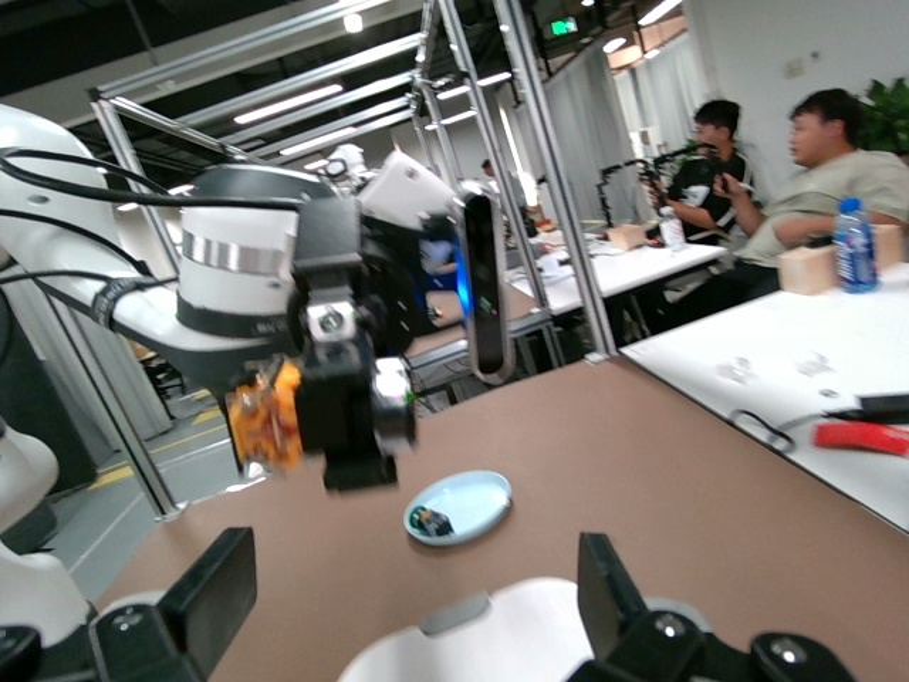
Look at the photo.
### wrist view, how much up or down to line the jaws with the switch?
Up by 15 millimeters.

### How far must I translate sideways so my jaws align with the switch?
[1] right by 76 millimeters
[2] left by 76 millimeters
2

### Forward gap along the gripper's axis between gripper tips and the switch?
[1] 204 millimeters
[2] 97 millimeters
2

